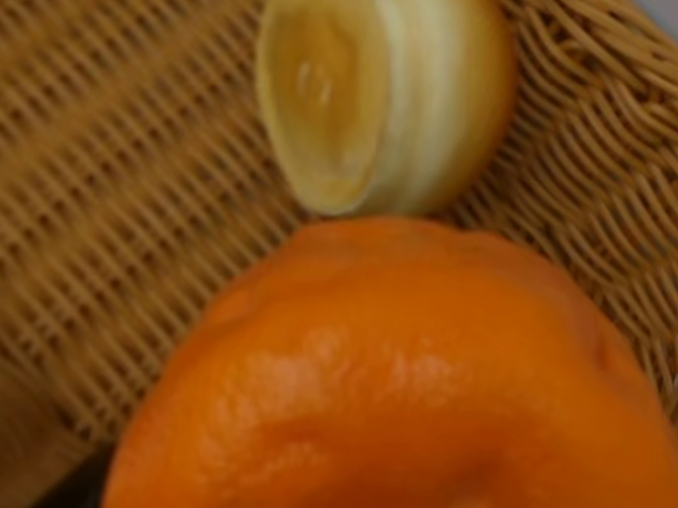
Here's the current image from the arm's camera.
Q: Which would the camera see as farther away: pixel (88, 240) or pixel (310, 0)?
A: Pixel (88, 240) is the farther one.
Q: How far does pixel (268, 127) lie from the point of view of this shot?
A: Maybe 9.3 inches.
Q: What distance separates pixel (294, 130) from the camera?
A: Close to 9.0 inches.
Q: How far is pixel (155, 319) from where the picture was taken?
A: Its depth is about 9.4 inches.
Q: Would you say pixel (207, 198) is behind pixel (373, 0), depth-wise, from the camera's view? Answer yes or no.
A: Yes.
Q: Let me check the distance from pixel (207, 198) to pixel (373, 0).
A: Roughly 3.2 inches.
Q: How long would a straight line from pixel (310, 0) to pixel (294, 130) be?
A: It comes to 1.3 inches.
